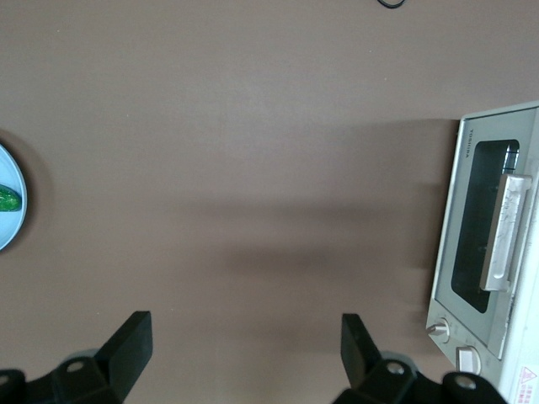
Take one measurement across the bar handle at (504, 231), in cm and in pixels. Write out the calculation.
True size ≈ 13.3 cm
Endpoints: (492, 291), (517, 175)
Size in pixels = √((517 − 492)² + (291 − 175)²) = 119 px
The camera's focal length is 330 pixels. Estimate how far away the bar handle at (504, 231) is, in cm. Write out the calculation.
Depth = focal length × true size / size in pixels = 330 × 13.3 / 119 = 36.9 cm
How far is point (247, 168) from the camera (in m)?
0.538
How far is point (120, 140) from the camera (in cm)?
53.1
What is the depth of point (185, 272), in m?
0.565
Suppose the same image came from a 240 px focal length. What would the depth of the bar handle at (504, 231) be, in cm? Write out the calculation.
Depth = focal length × true size / size in pixels = 240 × 13.3 / 119 = 26.8 cm
